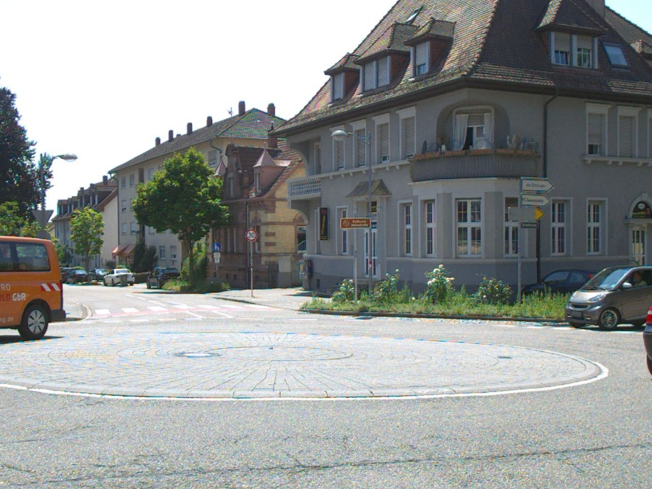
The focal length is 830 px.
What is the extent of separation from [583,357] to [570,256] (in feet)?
70.7

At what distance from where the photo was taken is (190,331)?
1792 centimetres

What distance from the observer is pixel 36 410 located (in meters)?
7.77

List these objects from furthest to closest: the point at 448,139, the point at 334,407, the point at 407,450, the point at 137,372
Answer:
the point at 448,139, the point at 137,372, the point at 334,407, the point at 407,450

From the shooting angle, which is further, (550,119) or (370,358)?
(550,119)

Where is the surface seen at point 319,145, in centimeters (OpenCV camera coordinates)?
(-38, -518, 4570)

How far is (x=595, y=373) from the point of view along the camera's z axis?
1120cm

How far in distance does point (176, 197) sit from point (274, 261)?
26.2 ft

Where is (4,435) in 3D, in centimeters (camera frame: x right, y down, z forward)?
(-268, 152, 679)

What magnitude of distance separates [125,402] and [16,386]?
1.81 meters

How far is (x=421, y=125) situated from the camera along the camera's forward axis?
1366 inches

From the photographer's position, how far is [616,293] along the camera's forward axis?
2077 centimetres

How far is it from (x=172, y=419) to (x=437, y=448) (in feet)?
8.04

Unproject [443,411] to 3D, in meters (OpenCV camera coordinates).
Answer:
(1.13, 1.53, 8.01)

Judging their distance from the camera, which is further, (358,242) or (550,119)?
(358,242)

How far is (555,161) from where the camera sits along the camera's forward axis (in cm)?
3419

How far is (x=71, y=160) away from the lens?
32191 mm

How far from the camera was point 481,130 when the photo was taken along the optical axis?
3422 centimetres

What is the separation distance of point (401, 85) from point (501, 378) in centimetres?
2718

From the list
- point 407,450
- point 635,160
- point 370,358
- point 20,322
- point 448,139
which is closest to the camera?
point 407,450

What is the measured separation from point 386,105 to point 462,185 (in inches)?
238

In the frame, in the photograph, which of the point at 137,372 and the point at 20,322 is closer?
the point at 137,372

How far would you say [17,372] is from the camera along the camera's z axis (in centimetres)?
1015
